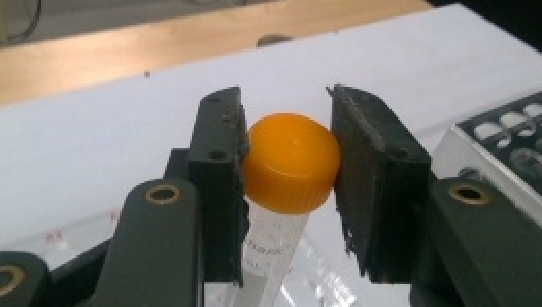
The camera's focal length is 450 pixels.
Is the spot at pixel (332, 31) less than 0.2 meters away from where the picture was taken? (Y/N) N
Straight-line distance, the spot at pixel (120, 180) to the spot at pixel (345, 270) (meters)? 0.144 meters
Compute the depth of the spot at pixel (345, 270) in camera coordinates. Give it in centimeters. 26.0 centimeters
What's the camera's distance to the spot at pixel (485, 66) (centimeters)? 44.2 centimeters
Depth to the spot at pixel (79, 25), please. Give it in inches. 59.6 inches
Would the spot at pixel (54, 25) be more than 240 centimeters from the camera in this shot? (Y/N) N
